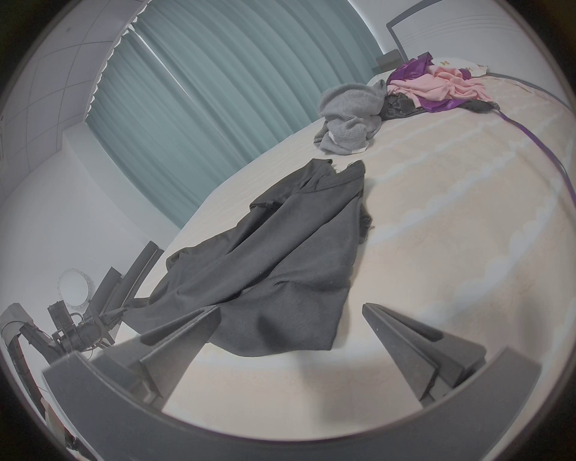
<question>Compute the depth of point (143, 247) in camera coordinates. Answer in inches.</question>
<answer>69.9</answer>
<question>State how much farther from the camera point (223, 227) is than point (372, 363). Answer in inches.</question>
<answer>12.0</answer>
<question>Does point (165, 258) sit beyond the 55 inches mark from the camera?</question>
<answer>no</answer>
<question>If I'm looking through this camera, how far away is point (245, 366)? Answer in inches.</question>
<answer>4.1</answer>
<question>Distance of point (221, 153) from the lens? Answer in inches.</question>
<answer>58.5</answer>
<question>Now find how far point (372, 363) is from point (223, 227). Answer in inches.</question>
<answer>14.9</answer>
